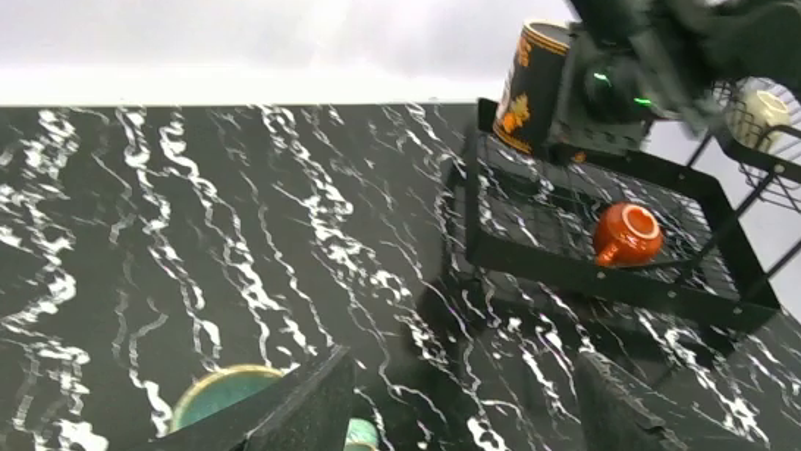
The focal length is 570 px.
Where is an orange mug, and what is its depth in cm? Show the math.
Position in the image: (627, 238)
Edges: (594, 236), (661, 231)
Span in the image = sqrt((661 - 594)^2 + (236 - 231)^2) = 67 px
Actual span: about 8.2 cm
Distance from the camera = focal length * actual span / span in the image = 570 * 8.2 / 67 = 69.8 cm
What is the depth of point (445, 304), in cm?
61.6
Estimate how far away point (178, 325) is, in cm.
49.3
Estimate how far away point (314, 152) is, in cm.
71.3
